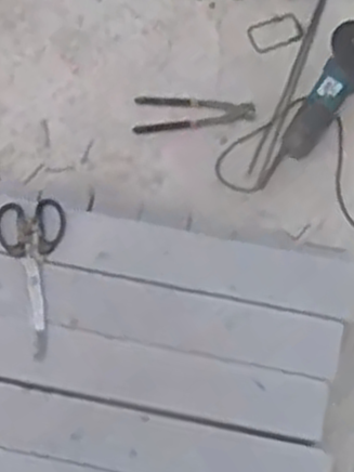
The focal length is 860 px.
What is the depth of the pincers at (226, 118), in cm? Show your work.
Opposite edges: (136, 103), (253, 104)
Physical size ≈ 21.7 cm
Size in the image = √((253 − 136)² + (104 − 103)²) = 117 px
Distance from the camera = focal length × physical size ÷ size in the image = 860 × 21.7 ÷ 117 = 159.5 cm
